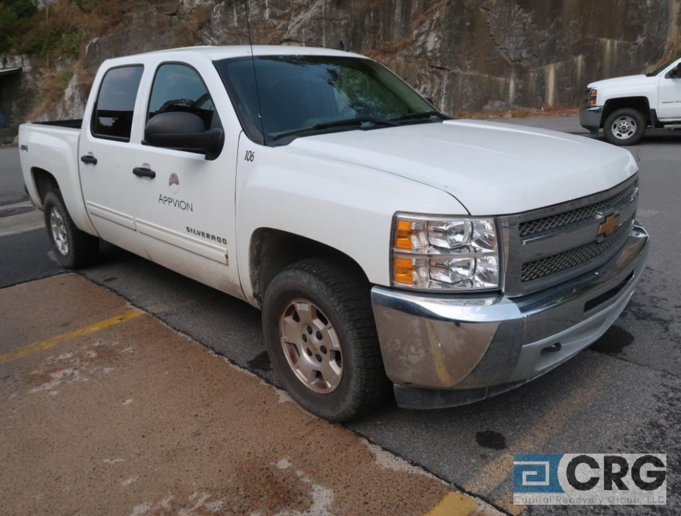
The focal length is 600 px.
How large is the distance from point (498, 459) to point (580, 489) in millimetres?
369

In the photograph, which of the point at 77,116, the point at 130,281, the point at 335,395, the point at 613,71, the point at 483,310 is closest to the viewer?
the point at 483,310

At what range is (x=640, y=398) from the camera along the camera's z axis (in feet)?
10.6

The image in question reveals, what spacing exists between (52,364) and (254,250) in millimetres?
1682

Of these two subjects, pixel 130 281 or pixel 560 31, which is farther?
pixel 560 31

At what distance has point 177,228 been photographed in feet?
13.1

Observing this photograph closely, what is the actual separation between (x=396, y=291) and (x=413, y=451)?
84cm

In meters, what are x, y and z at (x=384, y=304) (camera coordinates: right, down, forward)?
(0.19, 0.20, 2.63)

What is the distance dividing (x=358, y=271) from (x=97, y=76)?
3.71m

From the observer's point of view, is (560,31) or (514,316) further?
(560,31)

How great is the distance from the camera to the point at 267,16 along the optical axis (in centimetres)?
2467

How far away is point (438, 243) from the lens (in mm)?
2543

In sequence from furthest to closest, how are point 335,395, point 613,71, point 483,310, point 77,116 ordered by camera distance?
point 77,116 → point 613,71 → point 335,395 → point 483,310

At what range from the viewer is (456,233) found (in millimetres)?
2529

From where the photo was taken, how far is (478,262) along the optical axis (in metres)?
2.55

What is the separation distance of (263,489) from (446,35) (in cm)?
1992

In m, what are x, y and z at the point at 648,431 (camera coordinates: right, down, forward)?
(1.50, 0.85, 2.95)

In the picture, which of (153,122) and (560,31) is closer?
(153,122)

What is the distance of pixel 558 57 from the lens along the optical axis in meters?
18.6

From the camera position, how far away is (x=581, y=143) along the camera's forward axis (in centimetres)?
351

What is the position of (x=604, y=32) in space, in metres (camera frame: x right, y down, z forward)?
(7.88, -6.73, 18.00)

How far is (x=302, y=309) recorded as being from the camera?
3.14 m

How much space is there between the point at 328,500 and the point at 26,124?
554 centimetres
